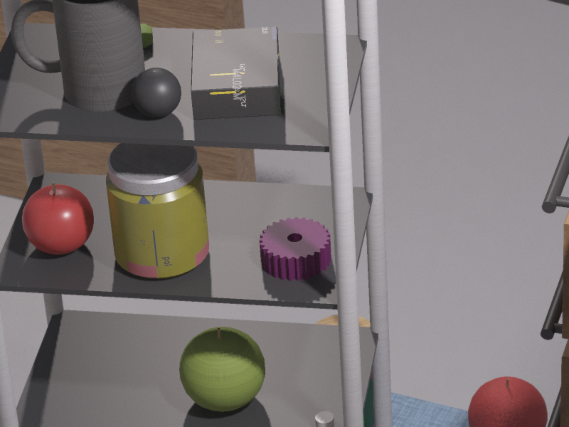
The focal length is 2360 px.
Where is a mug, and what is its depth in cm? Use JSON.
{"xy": [89, 49], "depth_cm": 186.5}
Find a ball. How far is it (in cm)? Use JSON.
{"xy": [156, 92], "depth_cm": 186.0}
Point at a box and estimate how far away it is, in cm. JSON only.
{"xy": [235, 73], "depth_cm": 188.2}
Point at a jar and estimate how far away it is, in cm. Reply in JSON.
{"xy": [157, 209], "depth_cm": 192.2}
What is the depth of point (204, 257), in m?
1.98
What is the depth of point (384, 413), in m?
2.20
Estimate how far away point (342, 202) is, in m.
1.86
